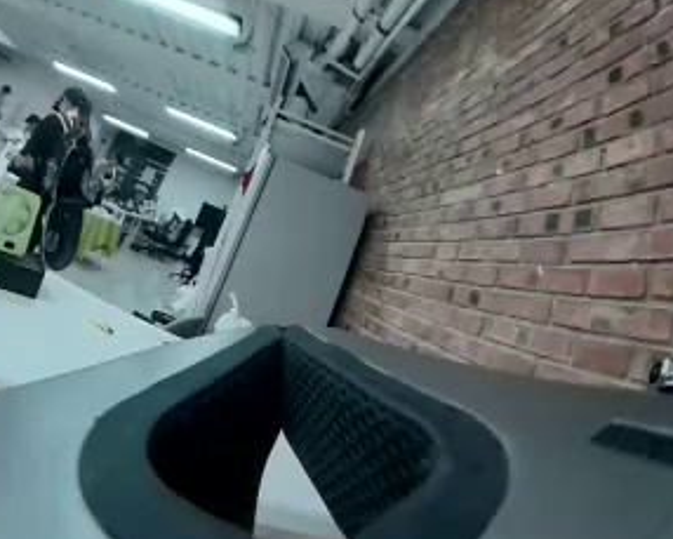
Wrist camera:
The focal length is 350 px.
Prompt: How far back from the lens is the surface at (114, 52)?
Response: That's 3439mm.

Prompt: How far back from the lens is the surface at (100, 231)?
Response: That's 3750mm.

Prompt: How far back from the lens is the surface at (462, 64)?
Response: That's 1279mm.

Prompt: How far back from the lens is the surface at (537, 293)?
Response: That's 728mm.

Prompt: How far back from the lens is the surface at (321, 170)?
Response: That's 2508mm.

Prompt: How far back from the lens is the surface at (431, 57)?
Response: That's 1623mm.

